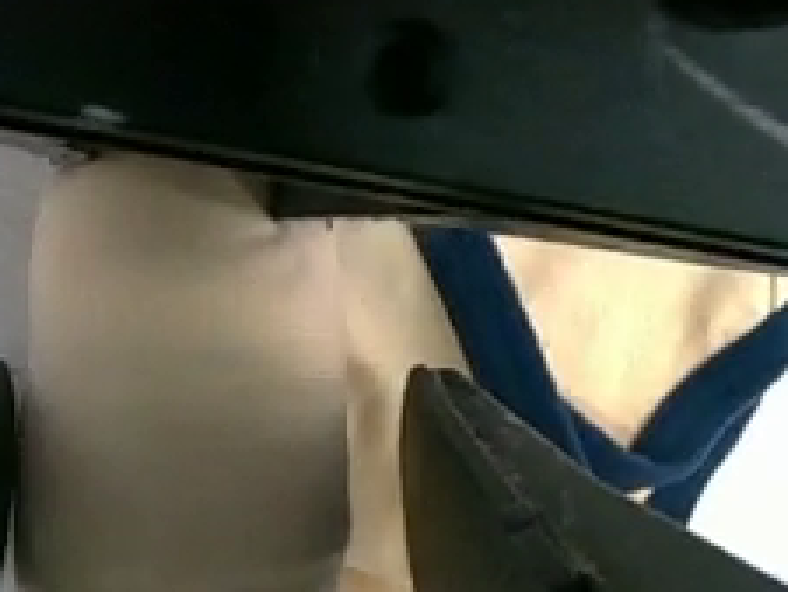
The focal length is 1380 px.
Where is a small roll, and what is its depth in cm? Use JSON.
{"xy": [180, 530], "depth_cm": 14.0}
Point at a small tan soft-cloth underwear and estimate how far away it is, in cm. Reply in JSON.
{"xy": [225, 355], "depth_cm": 13.8}
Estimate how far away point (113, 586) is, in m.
0.141
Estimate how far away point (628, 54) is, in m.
0.054
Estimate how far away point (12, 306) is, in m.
0.156
